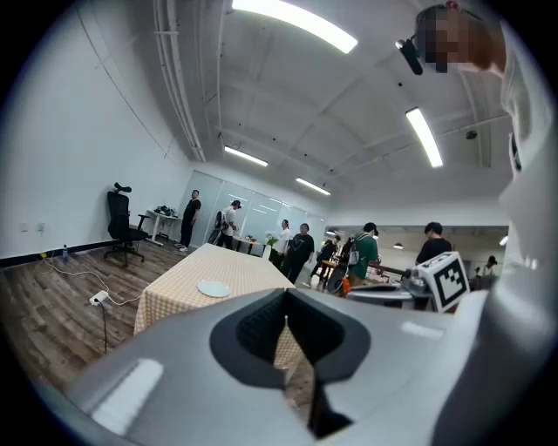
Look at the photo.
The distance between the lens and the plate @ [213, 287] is 0.53 m.
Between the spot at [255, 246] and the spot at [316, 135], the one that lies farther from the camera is the spot at [255, 246].
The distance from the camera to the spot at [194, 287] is 0.47 m.
